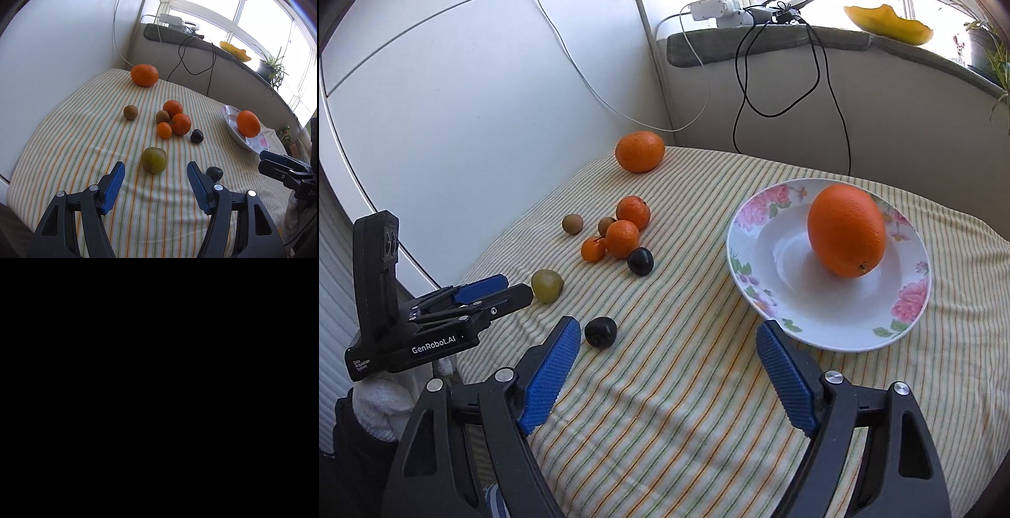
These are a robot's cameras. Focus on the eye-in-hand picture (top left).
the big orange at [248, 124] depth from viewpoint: 9 in.
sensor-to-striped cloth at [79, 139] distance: 6 in.
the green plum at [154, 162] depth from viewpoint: 5 in.
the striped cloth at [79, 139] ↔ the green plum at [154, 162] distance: 4 in.
